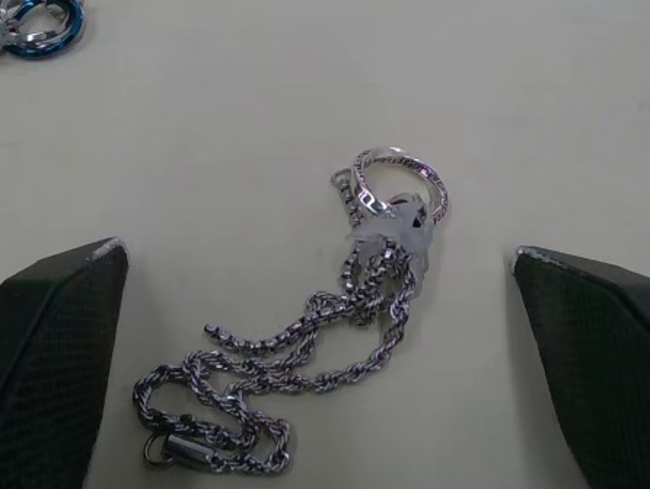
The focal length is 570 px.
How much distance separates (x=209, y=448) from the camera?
0.084m

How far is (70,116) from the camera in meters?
0.117

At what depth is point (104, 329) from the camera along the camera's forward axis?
0.086 metres

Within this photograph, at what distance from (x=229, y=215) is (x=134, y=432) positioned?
0.041 m

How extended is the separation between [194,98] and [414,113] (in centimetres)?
4.8

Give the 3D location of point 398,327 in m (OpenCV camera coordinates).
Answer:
(0.012, 0.014, 0.095)

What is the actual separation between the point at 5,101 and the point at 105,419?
7.7cm

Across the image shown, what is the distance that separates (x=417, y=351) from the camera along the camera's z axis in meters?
0.094

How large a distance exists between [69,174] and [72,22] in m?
0.047

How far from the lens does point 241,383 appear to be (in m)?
0.089

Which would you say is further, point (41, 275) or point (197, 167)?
point (197, 167)

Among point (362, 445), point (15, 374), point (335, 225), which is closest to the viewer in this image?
point (15, 374)

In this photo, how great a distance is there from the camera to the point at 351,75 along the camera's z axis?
12.9cm

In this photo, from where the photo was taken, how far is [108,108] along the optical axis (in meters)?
0.118

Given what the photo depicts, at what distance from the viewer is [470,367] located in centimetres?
9.3

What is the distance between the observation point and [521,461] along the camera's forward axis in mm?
85

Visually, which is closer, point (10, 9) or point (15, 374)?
point (15, 374)

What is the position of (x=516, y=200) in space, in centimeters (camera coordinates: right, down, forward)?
(3.7, -0.8, 11.4)

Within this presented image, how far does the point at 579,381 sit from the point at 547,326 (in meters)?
0.012

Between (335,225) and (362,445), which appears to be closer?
(362,445)

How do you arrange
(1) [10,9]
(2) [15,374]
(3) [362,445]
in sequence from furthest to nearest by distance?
(1) [10,9]
(3) [362,445]
(2) [15,374]

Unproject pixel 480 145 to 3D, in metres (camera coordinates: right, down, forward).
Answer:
(0.032, -0.021, 0.120)

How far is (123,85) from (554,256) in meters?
0.095
